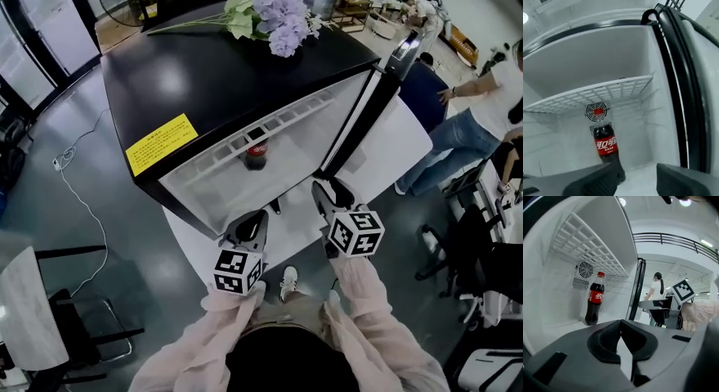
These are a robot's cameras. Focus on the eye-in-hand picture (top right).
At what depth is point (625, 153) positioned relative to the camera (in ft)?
1.088

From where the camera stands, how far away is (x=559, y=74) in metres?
0.289

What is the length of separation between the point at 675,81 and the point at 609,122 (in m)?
0.277

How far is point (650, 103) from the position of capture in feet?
0.845

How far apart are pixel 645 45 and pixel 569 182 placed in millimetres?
269

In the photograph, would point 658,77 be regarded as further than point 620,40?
No

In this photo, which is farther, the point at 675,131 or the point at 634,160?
the point at 634,160

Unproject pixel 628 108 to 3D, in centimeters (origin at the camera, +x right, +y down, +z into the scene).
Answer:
(2.7, 4.2, 36.7)

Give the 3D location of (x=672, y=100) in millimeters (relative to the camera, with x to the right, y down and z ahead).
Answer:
(100, 1, 169)

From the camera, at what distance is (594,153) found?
339mm

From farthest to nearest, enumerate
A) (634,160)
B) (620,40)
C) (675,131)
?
(634,160)
(620,40)
(675,131)

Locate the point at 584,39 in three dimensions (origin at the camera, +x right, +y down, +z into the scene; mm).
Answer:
(-87, -137, 212)

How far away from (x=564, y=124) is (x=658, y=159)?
38.6cm

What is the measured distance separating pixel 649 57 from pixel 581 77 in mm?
233

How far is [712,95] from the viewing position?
11.4 cm

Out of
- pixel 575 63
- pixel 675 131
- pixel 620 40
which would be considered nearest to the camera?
pixel 675 131

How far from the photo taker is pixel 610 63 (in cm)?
30.0

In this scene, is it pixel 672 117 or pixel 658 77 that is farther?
pixel 658 77

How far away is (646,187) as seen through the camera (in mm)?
185

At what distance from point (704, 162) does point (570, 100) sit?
34.6 centimetres

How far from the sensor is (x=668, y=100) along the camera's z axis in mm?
168

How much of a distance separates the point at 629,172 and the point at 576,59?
0.414 m

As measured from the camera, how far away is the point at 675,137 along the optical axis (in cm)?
15.5
